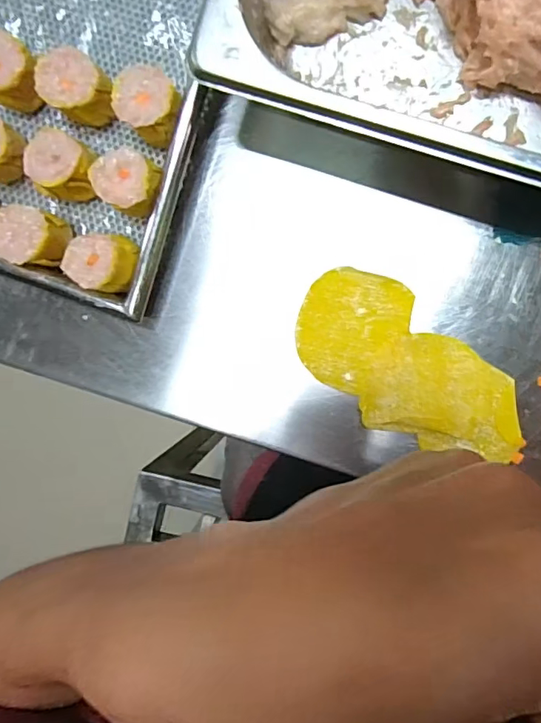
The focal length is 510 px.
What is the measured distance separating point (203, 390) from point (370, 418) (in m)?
0.114

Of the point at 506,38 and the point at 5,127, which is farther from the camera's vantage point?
the point at 5,127

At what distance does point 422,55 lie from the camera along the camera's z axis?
29.4 centimetres

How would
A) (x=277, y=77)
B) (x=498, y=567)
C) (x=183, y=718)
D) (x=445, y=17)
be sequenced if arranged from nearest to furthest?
(x=498, y=567)
(x=183, y=718)
(x=277, y=77)
(x=445, y=17)

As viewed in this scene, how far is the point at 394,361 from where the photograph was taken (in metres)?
0.313

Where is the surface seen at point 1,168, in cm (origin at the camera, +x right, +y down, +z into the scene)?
(-16.0, -11.7, 32.1)

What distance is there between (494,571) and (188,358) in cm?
27.4

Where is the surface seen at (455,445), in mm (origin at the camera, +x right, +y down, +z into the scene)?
(118, 53, 314)

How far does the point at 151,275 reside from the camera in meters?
0.317

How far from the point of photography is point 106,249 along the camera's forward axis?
305 millimetres

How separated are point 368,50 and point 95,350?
0.258 meters

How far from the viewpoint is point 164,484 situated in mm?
572

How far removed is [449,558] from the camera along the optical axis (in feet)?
0.351

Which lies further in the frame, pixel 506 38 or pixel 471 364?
pixel 471 364

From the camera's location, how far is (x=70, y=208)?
1.112 ft

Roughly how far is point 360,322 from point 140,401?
152 mm

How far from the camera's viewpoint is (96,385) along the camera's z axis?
34.6cm

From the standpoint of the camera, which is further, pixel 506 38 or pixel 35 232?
pixel 35 232

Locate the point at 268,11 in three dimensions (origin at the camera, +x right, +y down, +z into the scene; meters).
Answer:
(0.000, -0.202, 0.285)

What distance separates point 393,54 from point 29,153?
228 millimetres

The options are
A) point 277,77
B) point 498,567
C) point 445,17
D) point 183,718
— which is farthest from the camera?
point 445,17

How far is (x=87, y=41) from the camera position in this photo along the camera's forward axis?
32.8cm

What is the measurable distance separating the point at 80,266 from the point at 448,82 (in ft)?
0.811
